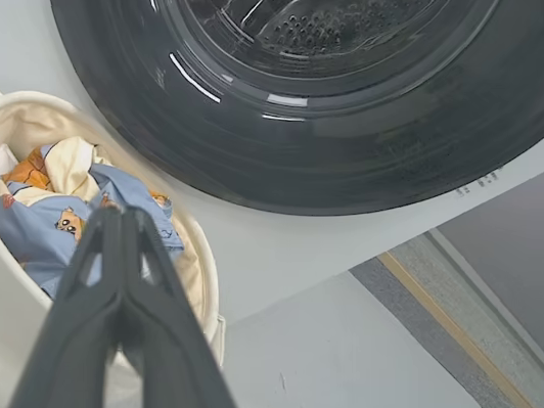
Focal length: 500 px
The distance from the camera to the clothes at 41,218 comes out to 40.6 cm.
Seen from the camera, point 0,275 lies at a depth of 36.0 cm.
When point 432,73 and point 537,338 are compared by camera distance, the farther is point 537,338.
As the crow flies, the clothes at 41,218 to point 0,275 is 6.5 cm.
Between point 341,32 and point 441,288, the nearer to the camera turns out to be point 341,32.
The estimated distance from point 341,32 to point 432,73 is 8.8 cm.
